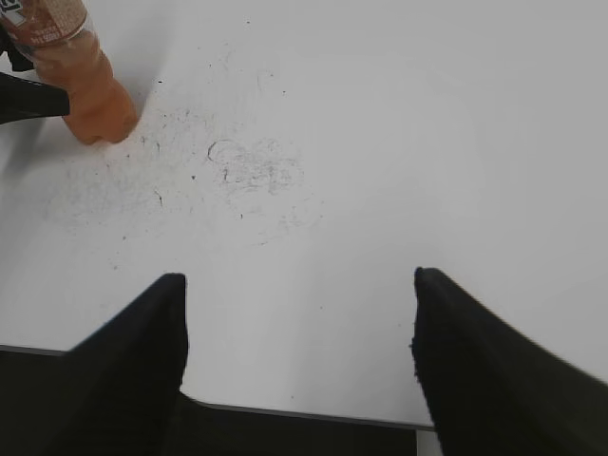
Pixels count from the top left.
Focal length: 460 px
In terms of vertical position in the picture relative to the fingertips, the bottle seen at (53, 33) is further up.
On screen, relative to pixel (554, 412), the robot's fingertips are higher.
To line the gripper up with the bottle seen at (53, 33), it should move 6.8 inches to the left and 1.9 inches up.
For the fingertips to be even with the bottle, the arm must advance 10.5 inches.
